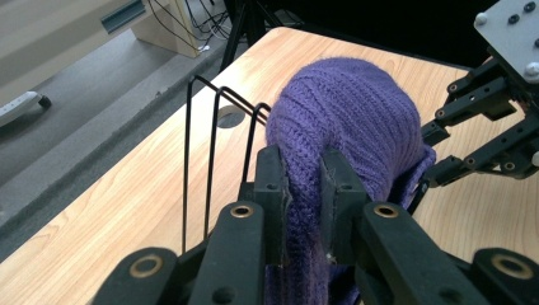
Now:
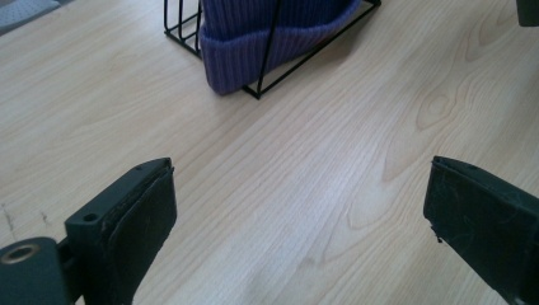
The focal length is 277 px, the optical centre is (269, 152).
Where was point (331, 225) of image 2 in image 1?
out of view
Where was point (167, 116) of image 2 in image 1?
out of view
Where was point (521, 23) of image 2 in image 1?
moved
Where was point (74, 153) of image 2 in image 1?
out of view
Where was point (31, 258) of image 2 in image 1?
on the gripper
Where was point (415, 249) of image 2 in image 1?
out of view
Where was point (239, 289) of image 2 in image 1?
out of view
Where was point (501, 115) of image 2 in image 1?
out of view
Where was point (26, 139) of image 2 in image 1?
out of view
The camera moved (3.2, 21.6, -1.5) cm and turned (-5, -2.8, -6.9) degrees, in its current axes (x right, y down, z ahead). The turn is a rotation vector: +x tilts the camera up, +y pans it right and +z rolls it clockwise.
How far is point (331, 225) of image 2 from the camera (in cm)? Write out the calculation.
Same point in image 1: out of view, so can't triangulate
Depth by eye ~ 18.0 cm
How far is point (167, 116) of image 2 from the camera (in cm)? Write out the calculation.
Same point in image 1: out of view, so can't triangulate
Depth by eye ~ 24.8 cm
